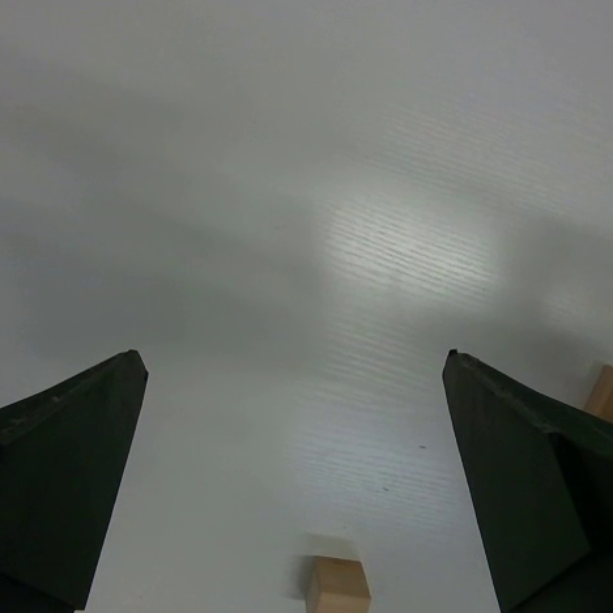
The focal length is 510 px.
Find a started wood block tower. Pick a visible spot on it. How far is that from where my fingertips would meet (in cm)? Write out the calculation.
Where the fingertips would meet: pixel (291, 363), depth ≈ 14.9 cm
Started wood block tower: pixel (340, 590), depth ≈ 28.3 cm
Forward = object depth − fingertip depth = 28.3 − 14.9 = 13.4 cm
Right of the fingertips ≈ 2.1 cm
Down from the fingertips ≈ 14.3 cm
Distance = √(forward² + right² + down²) = √(13.4² + 2.1² + 14.3²) = 19.7 cm
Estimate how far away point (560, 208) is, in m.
0.282
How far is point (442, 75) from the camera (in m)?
0.264
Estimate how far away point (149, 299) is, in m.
0.270
